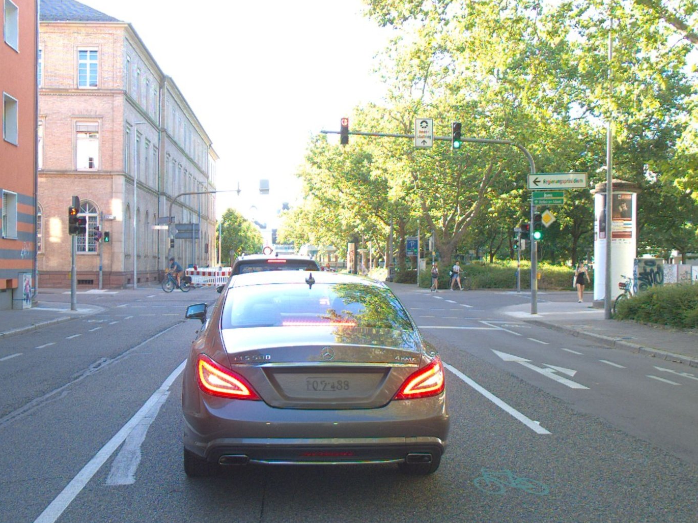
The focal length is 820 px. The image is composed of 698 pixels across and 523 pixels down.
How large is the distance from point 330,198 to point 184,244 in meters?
13.2

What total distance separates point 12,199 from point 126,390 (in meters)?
17.3

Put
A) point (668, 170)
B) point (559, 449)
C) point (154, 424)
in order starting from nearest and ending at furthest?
point (559, 449) → point (154, 424) → point (668, 170)

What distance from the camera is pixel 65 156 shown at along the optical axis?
43329mm

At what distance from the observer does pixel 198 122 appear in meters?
73.1

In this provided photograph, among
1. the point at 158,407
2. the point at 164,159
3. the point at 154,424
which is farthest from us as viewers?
the point at 164,159

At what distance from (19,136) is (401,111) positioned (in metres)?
27.9

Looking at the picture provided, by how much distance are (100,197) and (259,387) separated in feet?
134

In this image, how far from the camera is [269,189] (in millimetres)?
47689

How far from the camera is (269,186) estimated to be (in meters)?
47.8

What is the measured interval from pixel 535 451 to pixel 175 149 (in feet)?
189

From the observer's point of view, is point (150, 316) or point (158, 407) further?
point (150, 316)

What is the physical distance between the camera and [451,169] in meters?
47.1

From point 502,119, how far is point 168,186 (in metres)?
25.3

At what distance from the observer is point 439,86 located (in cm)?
5181

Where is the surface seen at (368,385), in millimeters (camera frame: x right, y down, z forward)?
(123, 743, 5154)

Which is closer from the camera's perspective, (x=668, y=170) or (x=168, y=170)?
(x=668, y=170)

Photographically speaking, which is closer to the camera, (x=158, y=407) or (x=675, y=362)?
(x=158, y=407)

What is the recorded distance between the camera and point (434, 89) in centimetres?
5240

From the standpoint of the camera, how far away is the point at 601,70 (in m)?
22.0

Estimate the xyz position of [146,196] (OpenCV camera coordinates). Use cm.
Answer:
(-1272, -390, 5104)

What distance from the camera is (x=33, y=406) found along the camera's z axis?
884 centimetres

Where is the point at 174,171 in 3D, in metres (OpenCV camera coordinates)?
(-13.25, -6.57, 61.96)
